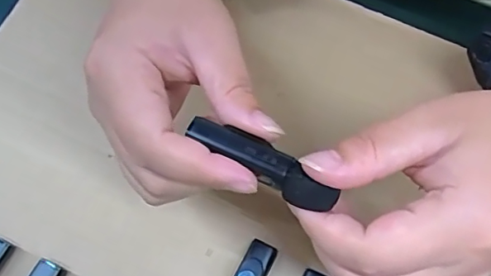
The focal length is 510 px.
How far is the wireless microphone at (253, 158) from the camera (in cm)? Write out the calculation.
Edge pixels: (195, 117), (333, 208)
True size across the view ≈ 6.5 cm
Size in pixels = sqrt((333 - 195)^2 + (208 - 117)^2) = 165 px
Depth = focal length * true size / size in pixels = 510 * 6.5 / 165 = 20.1 cm
